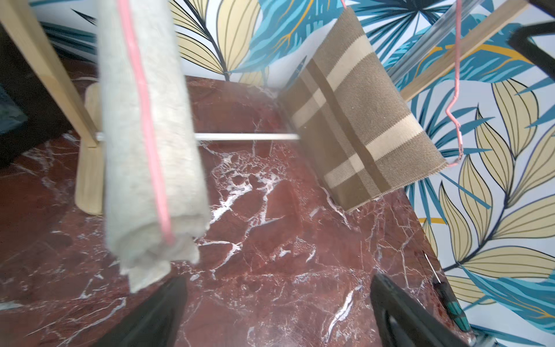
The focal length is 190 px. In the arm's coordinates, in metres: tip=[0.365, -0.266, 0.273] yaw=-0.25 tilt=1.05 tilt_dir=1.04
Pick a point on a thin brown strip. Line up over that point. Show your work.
Thin brown strip: pixel (313, 68)
Going straight down, the gripper lands at: (204, 287)
Gap right in the picture ≈ 0.139 m
Gap up in the picture ≈ 0.385 m
Picture right, in the arm's axes = (cos(yaw), sin(yaw)) = (cos(-0.25), sin(-0.25)) = (0.969, -0.247)
Picture up, in the arm's axes = (-sin(yaw), cos(yaw)) = (0.247, 0.969)
Move = gap right · picture right + gap up · picture up = 0.139 · (0.969, -0.247) + 0.385 · (0.247, 0.969) = (0.230, 0.339) m
Goal = tip + move = (0.365, -0.266) + (0.230, 0.339) = (0.595, 0.073) m
Distance to move = √(0.230² + 0.339²) = 0.410 m
Already lined up (within 0.02 m)? 0.410 ≥ 0.02, so no
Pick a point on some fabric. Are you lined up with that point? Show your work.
Fabric: pixel (367, 142)
Going straight down, the gripper lands at: (204, 287)
Gap right in the picture ≈ 0.231 m
Gap up in the picture ≈ 0.218 m
Picture right, in the arm's axes = (cos(yaw), sin(yaw)) = (cos(-0.25), sin(-0.25)) = (0.969, -0.247)
Picture up, in the arm's axes = (-sin(yaw), cos(yaw)) = (0.247, 0.969)
Move = gap right · picture right + gap up · picture up = 0.231 · (0.969, -0.247) + 0.218 · (0.247, 0.969) = (0.278, 0.154) m
Goal = tip + move = (0.365, -0.266) + (0.278, 0.154) = (0.643, -0.112) m
Distance to move = √(0.278² + 0.154²) = 0.318 m
Lined up (within 0.02 m)? 0.318 ≥ 0.02, so no
